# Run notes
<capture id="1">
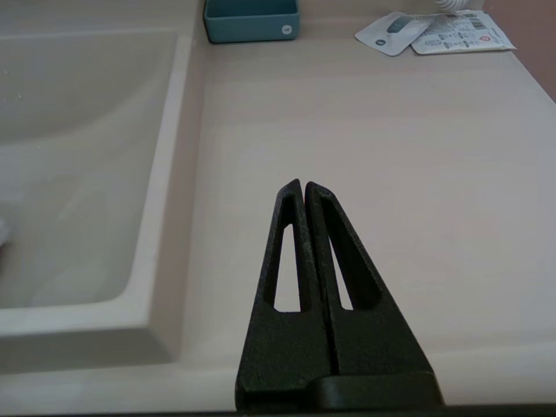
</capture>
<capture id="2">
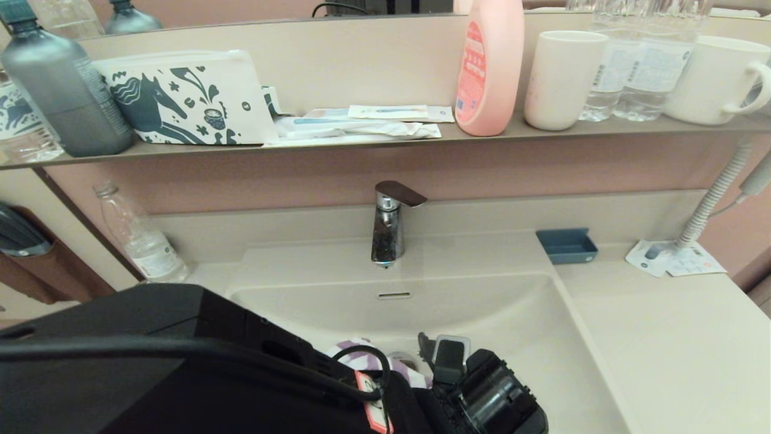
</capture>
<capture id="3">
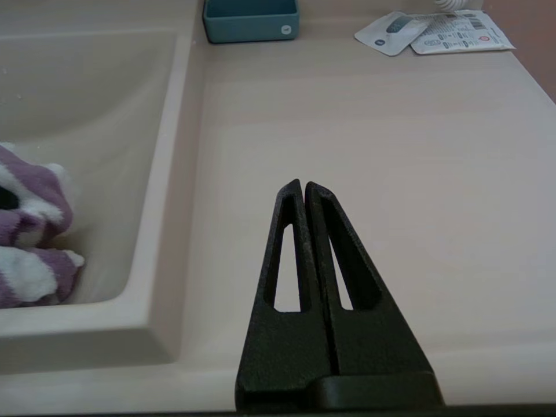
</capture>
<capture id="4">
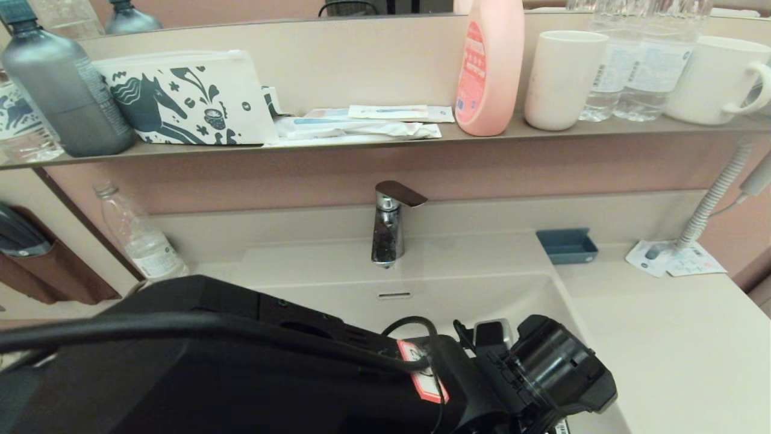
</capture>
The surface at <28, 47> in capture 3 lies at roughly 16 inches from the camera.
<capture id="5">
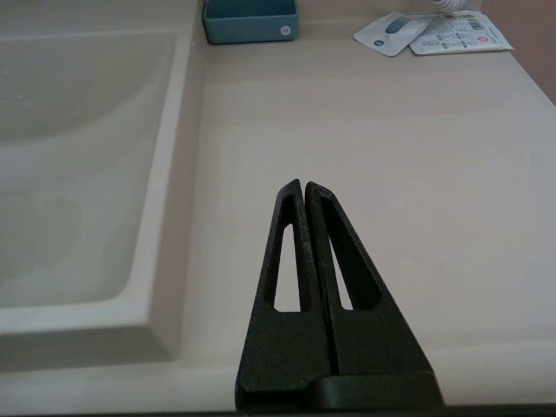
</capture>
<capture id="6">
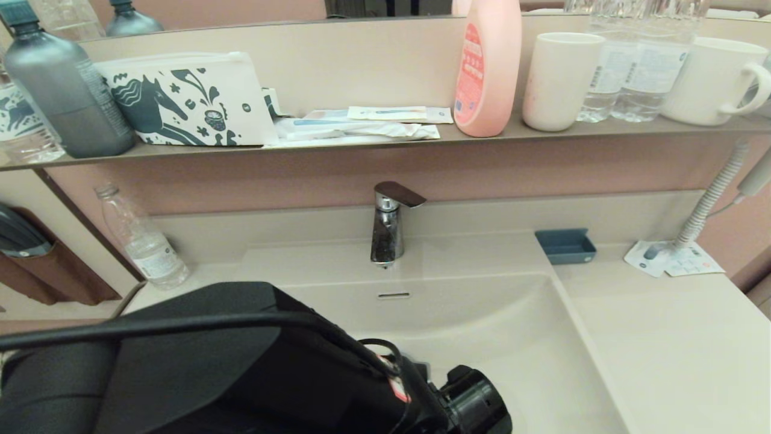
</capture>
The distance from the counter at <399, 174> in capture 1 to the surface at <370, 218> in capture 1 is 2 inches.
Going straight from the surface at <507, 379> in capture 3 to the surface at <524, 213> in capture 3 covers 6 inches.
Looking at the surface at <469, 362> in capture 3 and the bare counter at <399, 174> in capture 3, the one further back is the bare counter at <399, 174> in capture 3.
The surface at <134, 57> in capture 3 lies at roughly 16 inches from the camera.
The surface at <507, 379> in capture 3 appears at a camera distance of 9 inches.
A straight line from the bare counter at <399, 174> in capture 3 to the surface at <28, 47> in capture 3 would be 16 inches long.
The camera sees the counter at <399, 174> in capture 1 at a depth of 13 inches.
